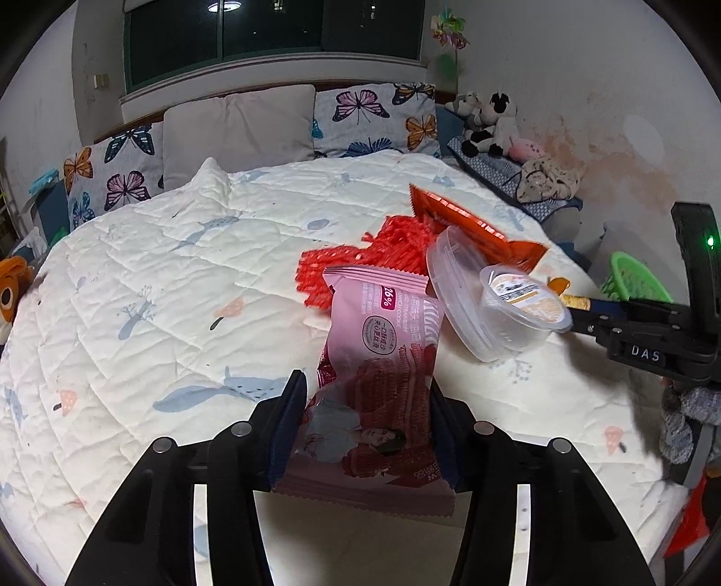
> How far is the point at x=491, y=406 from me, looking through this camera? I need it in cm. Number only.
15.2
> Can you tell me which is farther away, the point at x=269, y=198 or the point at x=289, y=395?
point at x=269, y=198
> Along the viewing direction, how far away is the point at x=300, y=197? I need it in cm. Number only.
31.7
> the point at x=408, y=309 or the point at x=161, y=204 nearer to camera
point at x=408, y=309
